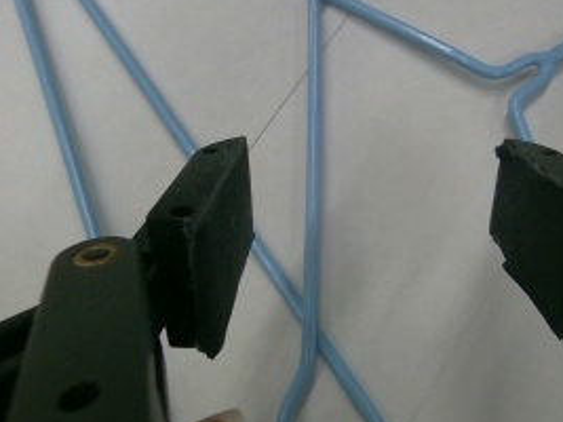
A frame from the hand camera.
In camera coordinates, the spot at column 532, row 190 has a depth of 8.7 cm.
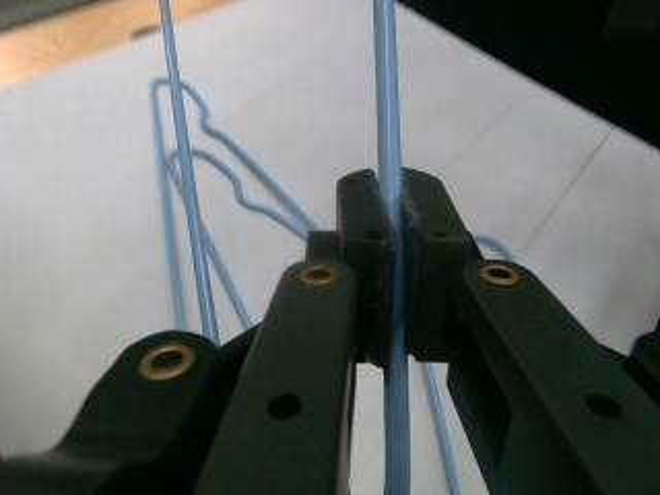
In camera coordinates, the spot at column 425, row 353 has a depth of 9.0 cm.
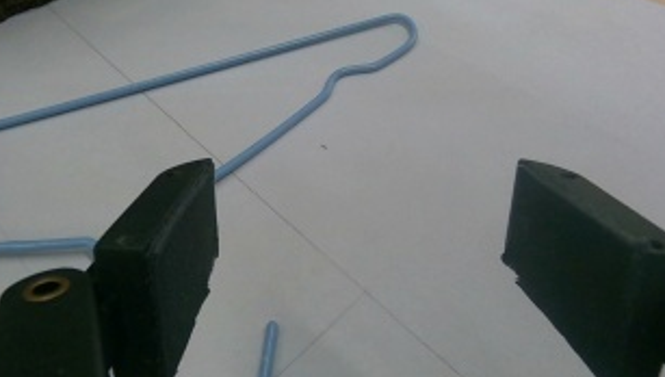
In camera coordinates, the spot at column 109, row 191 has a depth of 21.5 cm.
